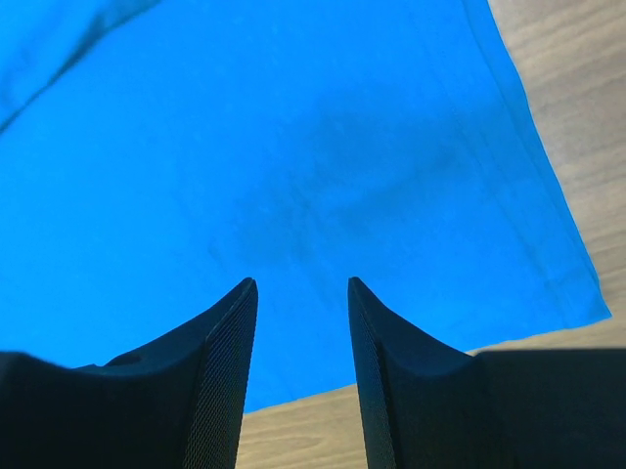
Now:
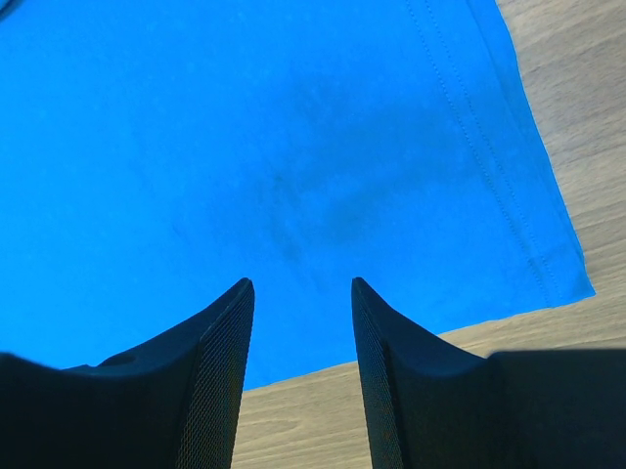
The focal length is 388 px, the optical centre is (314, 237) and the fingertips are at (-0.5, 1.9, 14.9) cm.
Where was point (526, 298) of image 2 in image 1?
[543, 319]
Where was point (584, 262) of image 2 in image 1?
[599, 284]
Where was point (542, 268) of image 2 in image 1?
[557, 288]
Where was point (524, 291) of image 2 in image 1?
[541, 312]
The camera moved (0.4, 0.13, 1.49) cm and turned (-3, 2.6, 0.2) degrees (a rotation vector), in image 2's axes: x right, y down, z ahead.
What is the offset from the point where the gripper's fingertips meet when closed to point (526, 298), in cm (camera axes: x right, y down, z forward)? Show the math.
Match in image 1: (543, 319)
Lens distortion: small
Without the rotation = (543, 319) rotated by (3, -2.6, -0.2) degrees = (518, 295)
Disparity in x = 518 - 526 = -8 px, too small to triangulate
Depth by eye ≈ 20.7 cm
Right of the camera = (x - centre x) * depth / focal length = (526 - 314) * 20.7 / 388 = 11.3 cm
Down from the camera = (y - centre y) * depth / focal length = (298 - 237) * 20.7 / 388 = 3.3 cm
From the fingertips = (right, down, depth) - fingertips = (11.3, 3.3, 20.7) - (-0.5, 1.9, 14.9) = (11.8, 1.4, 5.8) cm
Would the fingertips close on that exact spot? no
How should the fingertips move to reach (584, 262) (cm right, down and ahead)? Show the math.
Match in image 1: (599, 284)
Lens distortion: small
Without the rotation = (599, 284) rotated by (3, -2.6, -0.2) degrees = (572, 261)
Disparity in x = 572 - 584 = -12 px
Pixels from centre = 572 - 314 = 258 px
Depth = (focal length * move right - pixels from centre * move ahead) / disparity = (388 * 0.4 - 258 * 1.49) / (-12) = (155.2 - 384.42) / (-12) = -229.22 / (-12) = 19.1 cm
Right of the camera ≈ 13.5 cm
Down from the camera ≈ 1.2 cm
From the fingertips = (right, down, depth) - fingertips = (13.5, 1.2, 19.1) - (-0.5, 1.9, 14.9) = (14.0, -0.7, 4.2) cm
Would the fingertips close on that exact spot? no
